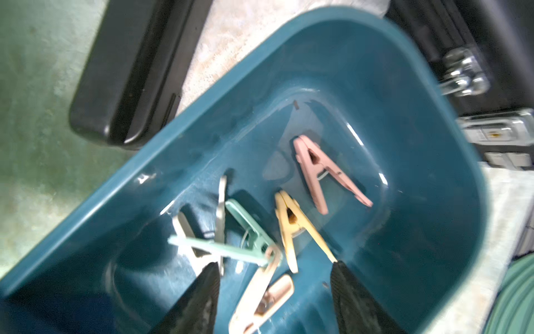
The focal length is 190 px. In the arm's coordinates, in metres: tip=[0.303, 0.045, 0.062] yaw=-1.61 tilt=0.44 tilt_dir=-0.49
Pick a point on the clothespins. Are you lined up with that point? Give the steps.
Clothespins: at (291, 228)
Going straight down, the gripper lands at: (261, 234)
Offset right in the picture ~ 0.025 m
Offset up in the picture ~ 0.001 m
Picture right, in the arm's axes = (cos(yaw), sin(yaw)) = (cos(-1.61), sin(-1.61)) = (-0.039, -0.999)
Picture up, in the arm's axes = (-sin(yaw), cos(yaw)) = (0.999, -0.039)
Move = offset right * picture right + offset up * picture up = 0.025 * (-0.039, -0.999) + 0.001 * (0.999, -0.039) = (0.000, -0.025) m
New position = tip + move = (0.303, 0.045) + (0.000, -0.025) = (0.303, 0.020) m
Length of the move = sqrt(0.000**2 + (-0.025)**2) = 0.025 m
Lined up (within 0.02 m)? 0.025 >= 0.02, so no
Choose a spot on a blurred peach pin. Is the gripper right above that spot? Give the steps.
Blurred peach pin: at (263, 294)
Going straight down, the gripper lands at: (261, 234)
Offset right in the picture ~ 0.003 m
Offset up in the picture ~ -0.050 m
Picture right, in the arm's axes = (cos(yaw), sin(yaw)) = (cos(-1.61), sin(-1.61)) = (-0.039, -0.999)
Picture up, in the arm's axes = (-sin(yaw), cos(yaw)) = (0.999, -0.039)
Move = offset right * picture right + offset up * picture up = 0.003 * (-0.039, -0.999) + (-0.050) * (0.999, -0.039) = (-0.050, -0.001) m
New position = tip + move = (0.303, 0.045) + (-0.050, -0.001) = (0.253, 0.044) m
Length of the move = sqrt((-0.050)**2 + (-0.001)**2) = 0.050 m
Lined up (within 0.02 m)? 0.050 >= 0.02, so no
